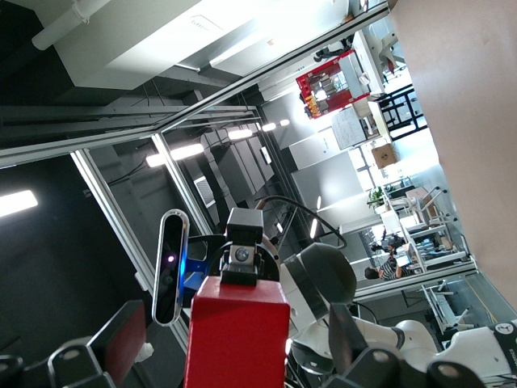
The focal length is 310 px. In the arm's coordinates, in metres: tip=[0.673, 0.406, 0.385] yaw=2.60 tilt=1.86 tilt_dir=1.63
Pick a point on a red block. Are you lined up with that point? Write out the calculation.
Red block: pixel (239, 339)
Spot straight below the gripper: (253, 305)
Error right in the picture ~ 0.005 m (measured in the arm's xy plane; from this camera angle, the point appears left of the landing spot)
Error up in the picture ~ 0.013 m (measured in the arm's xy plane; from this camera angle, the point appears below the landing spot)
Picture right, in the arm's axes = (cos(yaw), sin(yaw)) = (cos(2.60), sin(2.60)) = (-0.857, 0.516)
Picture up, in the arm's axes = (-sin(yaw), cos(yaw)) = (-0.516, -0.857)
Move = error right * picture right + error up * picture up = 0.005 * (-0.857, 0.516) + 0.013 * (-0.516, -0.857) = (-0.011, -0.009) m
New position = tip + move = (0.673, 0.406) + (-0.011, -0.009) = (0.662, 0.397) m
Distance to move = sqrt((-0.011)**2 + (-0.009)**2) = 0.014 m
Lined up (within 0.02 m)? 0.014 < 0.02, so yes
